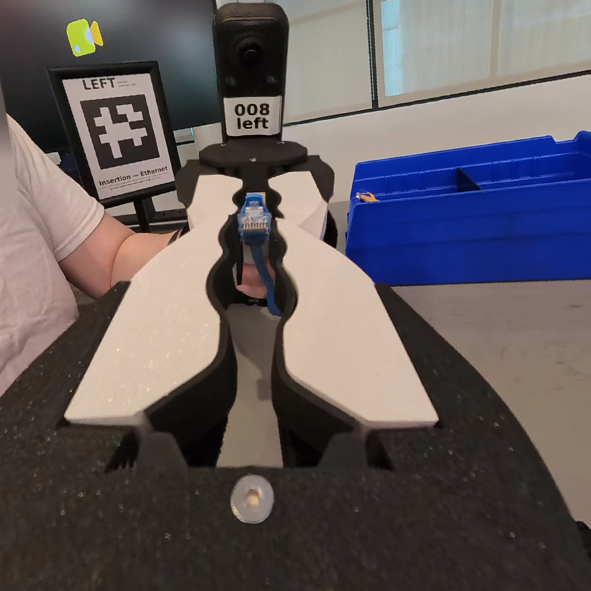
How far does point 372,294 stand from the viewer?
3.69 inches

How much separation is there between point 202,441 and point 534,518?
0.235 m

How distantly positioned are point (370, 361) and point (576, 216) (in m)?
0.355

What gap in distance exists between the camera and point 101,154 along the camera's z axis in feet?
2.440

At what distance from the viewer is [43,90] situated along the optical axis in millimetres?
1501

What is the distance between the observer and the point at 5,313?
299mm

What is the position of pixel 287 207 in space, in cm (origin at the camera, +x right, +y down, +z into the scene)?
(-0.5, -4.5, 17.3)

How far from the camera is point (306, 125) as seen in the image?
2.674 meters

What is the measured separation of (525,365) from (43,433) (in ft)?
1.026

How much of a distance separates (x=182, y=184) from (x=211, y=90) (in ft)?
5.149

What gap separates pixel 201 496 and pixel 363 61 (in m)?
3.017

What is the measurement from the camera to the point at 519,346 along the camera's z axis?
1.018 ft

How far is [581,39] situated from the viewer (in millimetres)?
2252

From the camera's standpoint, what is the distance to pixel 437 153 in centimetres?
50.6

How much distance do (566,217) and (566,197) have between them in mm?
21

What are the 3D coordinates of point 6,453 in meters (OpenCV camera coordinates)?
(-0.046, 0.024, 0.055)

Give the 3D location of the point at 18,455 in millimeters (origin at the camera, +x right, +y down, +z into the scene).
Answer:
(-44, 25, 55)

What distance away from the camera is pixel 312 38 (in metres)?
2.429
